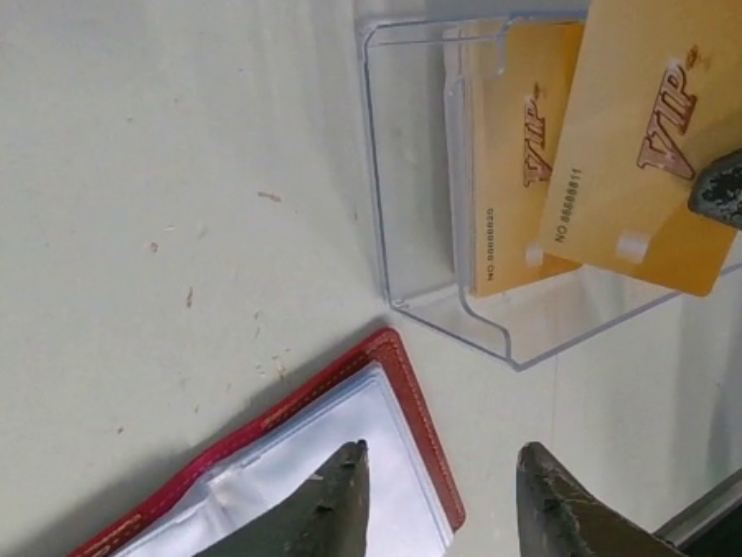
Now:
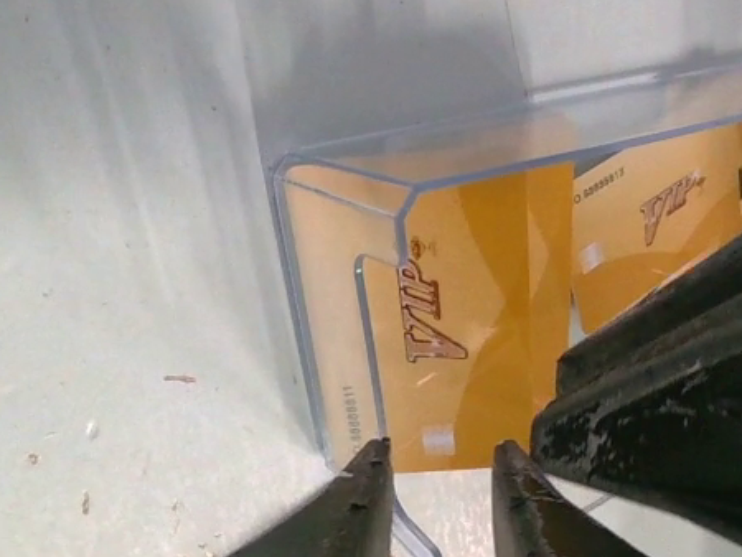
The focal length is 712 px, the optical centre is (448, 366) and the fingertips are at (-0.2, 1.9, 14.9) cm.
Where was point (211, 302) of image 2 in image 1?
[303, 132]
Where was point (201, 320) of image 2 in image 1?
[293, 146]
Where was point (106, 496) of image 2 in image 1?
[205, 294]
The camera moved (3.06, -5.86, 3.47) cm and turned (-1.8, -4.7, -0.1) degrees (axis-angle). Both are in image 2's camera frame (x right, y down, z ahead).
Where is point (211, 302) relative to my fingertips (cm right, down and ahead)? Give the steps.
Same point in image 1: (303, 132)
Lens distortion: small
Without the rotation = (303, 132) rotated by (1.8, 4.7, 0.1) degrees = (362, 110)
Shift in y = 110 − 302 = -192 px
Pixels from centre = 110 − 366 = -256 px
Depth = (focal length × move down − pixels from centre × move ahead) / shift = (712 × (-5.86) − (-256) × 3.47) / (-192) = (-4172.32 − (-888.32)) / (-192) = -3284 / (-192) = 17.1 cm
Right of the camera = (x − centre x) × depth / focal length = (211 − 448) × 17.1 / 712 = -5.7 cm
Down from the camera = (y − centre y) × depth / focal length = (302 − 366) × 17.1 / 712 = -1.5 cm
From the fingertips = (right, down, depth) − fingertips = (-5.7, -1.5, 17.1) − (-0.2, 1.9, 14.9) = (-5.5, -3.4, 2.2) cm
If I closed now, would that point be between the fingertips? no
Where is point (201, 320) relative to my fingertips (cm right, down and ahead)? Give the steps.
Same point in image 1: (293, 146)
Lens distortion: small
Without the rotation = (293, 146) rotated by (1.8, 4.7, 0.1) degrees = (352, 124)
Shift in y = 124 − 320 = -196 px
Pixels from centre = 124 − 366 = -242 px
Depth = (focal length × move down − pixels from centre × move ahead) / shift = (712 × (-5.86) − (-242) × 3.47) / (-196) = (-4172.32 − (-839.74)) / (-196) = -3332.58 / (-196) = 17.0 cm
Right of the camera = (x − centre x) × depth / focal length = (201 − 448) × 17.0 / 712 = -5.9 cm
Down from the camera = (y − centre y) × depth / focal length = (320 − 366) × 17.0 / 712 = -1.1 cm
From the fingertips = (right, down, depth) − fingertips = (-5.9, -1.1, 17.0) − (-0.2, 1.9, 14.9) = (-5.7, -3.0, 2.1) cm
If I closed now, would that point be between the fingertips? no
